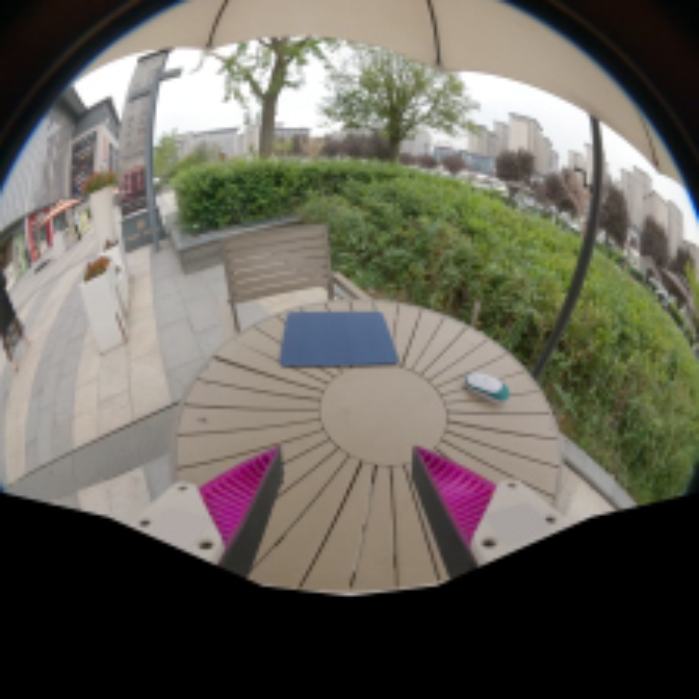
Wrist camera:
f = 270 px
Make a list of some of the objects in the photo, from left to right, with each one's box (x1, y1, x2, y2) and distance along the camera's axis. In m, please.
wooden slatted chair: [225, 225, 368, 331]; 1.060 m
dark blue placemat: [281, 312, 399, 368]; 0.637 m

